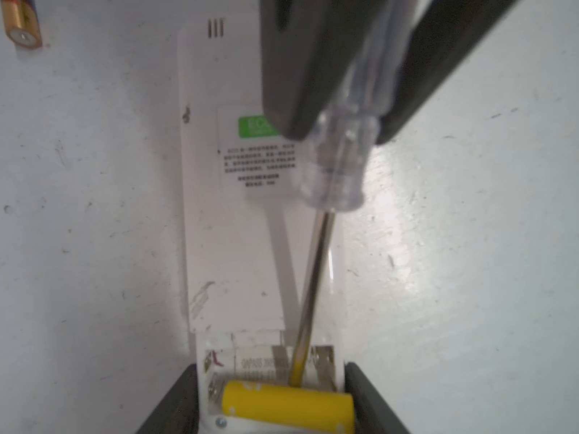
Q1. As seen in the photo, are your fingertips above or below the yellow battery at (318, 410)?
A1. above

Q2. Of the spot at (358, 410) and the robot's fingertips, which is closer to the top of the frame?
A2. the robot's fingertips

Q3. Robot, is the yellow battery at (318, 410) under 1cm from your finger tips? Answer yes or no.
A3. no

